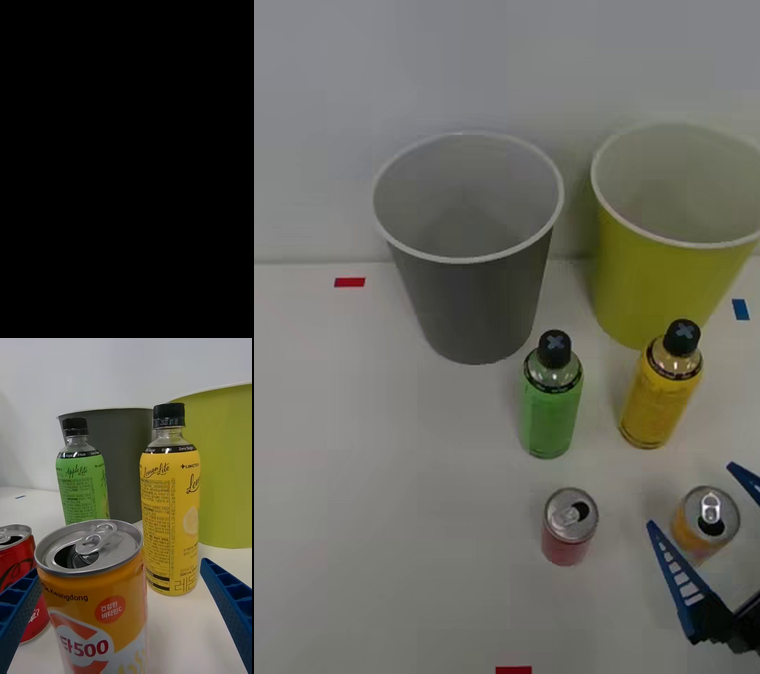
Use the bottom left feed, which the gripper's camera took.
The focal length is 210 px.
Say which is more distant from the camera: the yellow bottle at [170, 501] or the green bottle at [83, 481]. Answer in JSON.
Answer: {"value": "green bottle"}
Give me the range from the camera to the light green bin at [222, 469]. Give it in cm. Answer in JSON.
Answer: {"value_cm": 28.8}
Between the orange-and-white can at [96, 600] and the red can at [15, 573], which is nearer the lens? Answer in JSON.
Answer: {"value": "orange-and-white can"}
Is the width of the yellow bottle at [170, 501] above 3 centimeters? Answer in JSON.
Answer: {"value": true}
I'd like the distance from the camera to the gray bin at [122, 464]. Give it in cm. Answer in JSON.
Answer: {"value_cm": 39.2}
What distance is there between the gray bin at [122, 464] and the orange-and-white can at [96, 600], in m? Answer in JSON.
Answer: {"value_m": 0.332}
